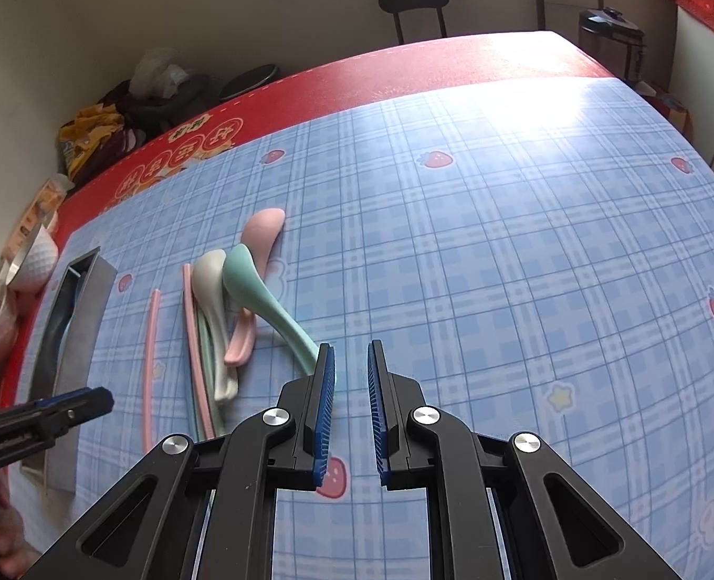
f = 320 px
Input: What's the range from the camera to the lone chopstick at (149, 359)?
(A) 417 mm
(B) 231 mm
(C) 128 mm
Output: B
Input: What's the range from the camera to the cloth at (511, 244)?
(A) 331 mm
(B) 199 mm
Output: B
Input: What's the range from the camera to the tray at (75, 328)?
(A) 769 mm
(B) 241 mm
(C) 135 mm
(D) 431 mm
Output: B
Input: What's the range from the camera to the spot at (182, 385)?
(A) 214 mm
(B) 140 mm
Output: A
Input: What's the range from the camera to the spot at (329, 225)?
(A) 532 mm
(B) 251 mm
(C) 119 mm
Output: B
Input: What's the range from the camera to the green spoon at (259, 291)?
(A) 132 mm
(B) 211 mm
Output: B
